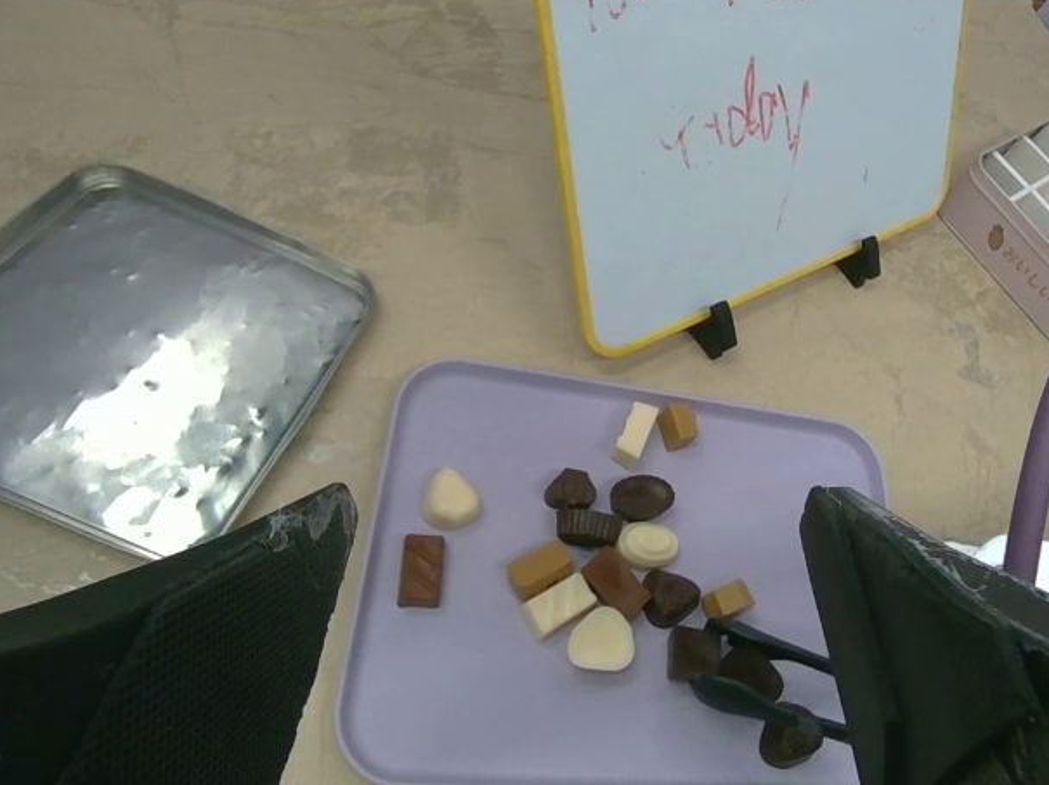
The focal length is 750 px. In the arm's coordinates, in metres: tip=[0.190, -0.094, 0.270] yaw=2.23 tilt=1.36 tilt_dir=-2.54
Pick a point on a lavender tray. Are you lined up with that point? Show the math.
Lavender tray: at (462, 700)
Going straight down, the gripper lands at: (475, 680)
Error right in the image ~ -0.005 m
Error up in the image ~ -0.010 m
Image right, in the arm's axes = (cos(yaw), sin(yaw)) = (cos(2.23), sin(2.23)) = (-0.612, 0.790)
Image up, in the arm's axes = (-sin(yaw), cos(yaw)) = (-0.790, -0.612)
Move = error right * image right + error up * image up = -0.005 * (-0.612, 0.790) + (-0.010) * (-0.790, -0.612) = (0.011, 0.002) m
New position = tip + move = (0.190, -0.094) + (0.011, 0.002) = (0.201, -0.092) m
Length of the move = sqrt(0.011**2 + 0.002**2) = 0.011 m
Lined up (within 0.02 m)? 0.011 < 0.02, so yes
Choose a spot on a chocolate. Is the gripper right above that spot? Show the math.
Chocolate: at (616, 560)
Going straight down, the gripper lands at: (475, 680)
Error right in the image ~ 0.067 m
Error up in the image ~ 0.060 m
Image right, in the arm's axes = (cos(yaw), sin(yaw)) = (cos(2.23), sin(2.23)) = (-0.612, 0.790)
Image up, in the arm's axes = (-sin(yaw), cos(yaw)) = (-0.790, -0.612)
Move = error right * image right + error up * image up = 0.067 * (-0.612, 0.790) + 0.060 * (-0.790, -0.612) = (-0.088, 0.016) m
New position = tip + move = (0.190, -0.094) + (-0.088, 0.016) = (0.102, -0.078) m
Length of the move = sqrt((-0.088)**2 + 0.016**2) = 0.089 m
Lined up (within 0.02 m)? 0.089 >= 0.02, so no
